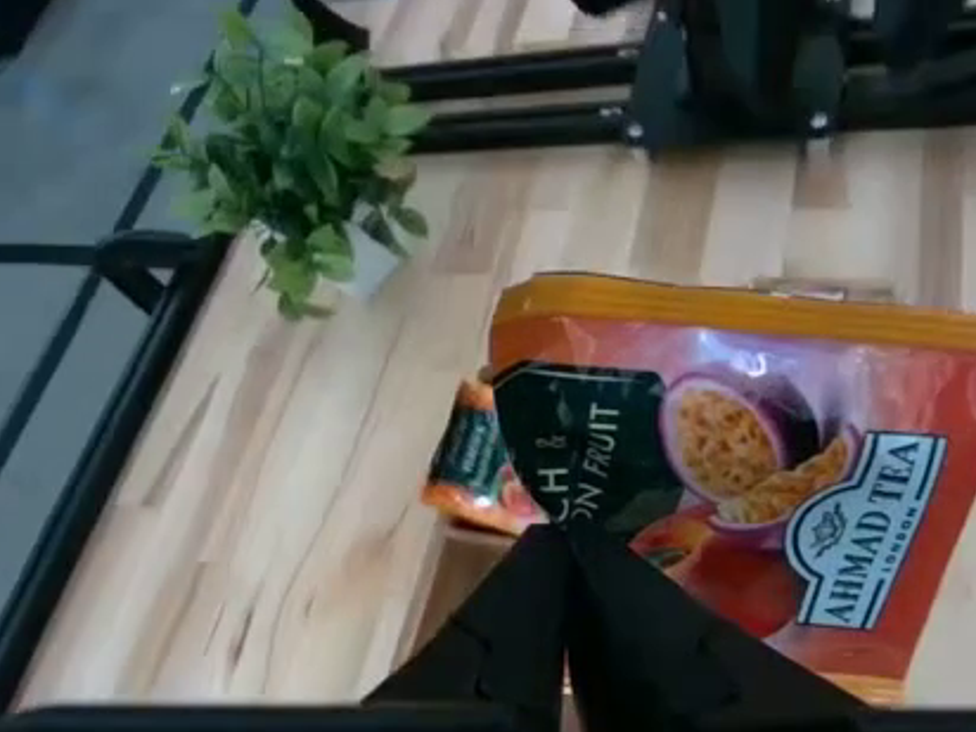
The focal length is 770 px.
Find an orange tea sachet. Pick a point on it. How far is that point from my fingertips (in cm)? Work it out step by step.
Where the fingertips would meet: pixel (567, 561), depth: about 11.0 cm
Orange tea sachet: pixel (763, 429), depth: about 11.0 cm
Forward = object depth - fingertip depth = 11.0 - 11.0 = 0.0 cm
Right of the fingertips: about 2.8 cm
Down from the fingertips: about -1.9 cm
Total distance = sqrt(forward^2 + right^2 + down^2) = sqrt(0.0^2 + 2.8^2 + (-1.9)^2) = 3.4 cm
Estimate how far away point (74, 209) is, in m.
2.299
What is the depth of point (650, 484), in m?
0.114
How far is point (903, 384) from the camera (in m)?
0.107
